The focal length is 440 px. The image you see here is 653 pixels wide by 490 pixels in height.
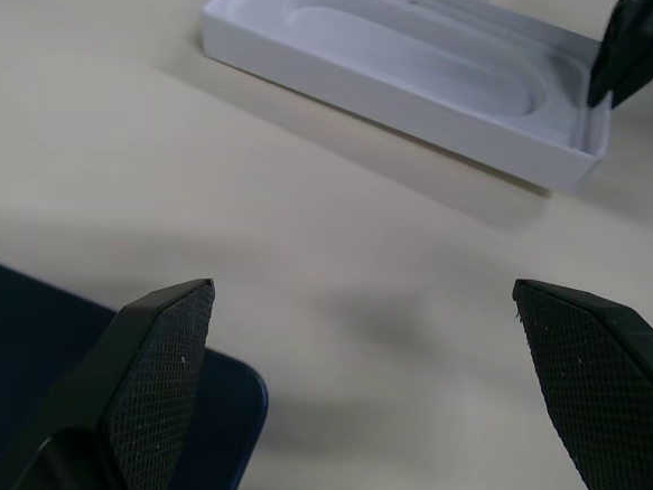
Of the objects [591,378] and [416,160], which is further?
[416,160]

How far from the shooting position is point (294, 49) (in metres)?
0.183

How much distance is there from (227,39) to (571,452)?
18.9 cm

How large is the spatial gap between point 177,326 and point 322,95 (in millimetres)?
137

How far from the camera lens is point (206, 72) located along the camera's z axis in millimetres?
189

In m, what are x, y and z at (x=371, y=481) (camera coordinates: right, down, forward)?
(0.012, 0.061, 0.111)

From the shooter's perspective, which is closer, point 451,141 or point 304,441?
point 304,441

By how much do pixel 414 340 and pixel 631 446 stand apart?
7.2cm

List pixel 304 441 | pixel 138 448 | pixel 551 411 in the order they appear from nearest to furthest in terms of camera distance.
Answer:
pixel 138 448
pixel 551 411
pixel 304 441

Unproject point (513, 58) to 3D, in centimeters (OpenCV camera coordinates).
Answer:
(9.1, -9.1, 21.5)

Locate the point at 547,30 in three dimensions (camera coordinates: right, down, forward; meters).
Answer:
(0.110, -0.107, 0.219)

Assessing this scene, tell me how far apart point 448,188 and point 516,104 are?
64 mm

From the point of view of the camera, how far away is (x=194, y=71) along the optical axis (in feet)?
0.618

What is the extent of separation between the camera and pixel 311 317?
0.439 feet

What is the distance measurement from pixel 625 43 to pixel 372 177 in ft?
0.388

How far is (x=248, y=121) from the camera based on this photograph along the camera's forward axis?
17.6cm

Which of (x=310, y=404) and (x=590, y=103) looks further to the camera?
(x=590, y=103)

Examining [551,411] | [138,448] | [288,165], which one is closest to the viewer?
[138,448]

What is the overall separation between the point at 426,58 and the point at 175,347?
19.0 centimetres

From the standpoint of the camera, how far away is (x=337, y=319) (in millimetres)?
135

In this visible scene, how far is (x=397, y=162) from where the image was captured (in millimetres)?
176

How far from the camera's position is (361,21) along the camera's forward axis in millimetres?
221

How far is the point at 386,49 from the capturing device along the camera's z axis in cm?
21.2
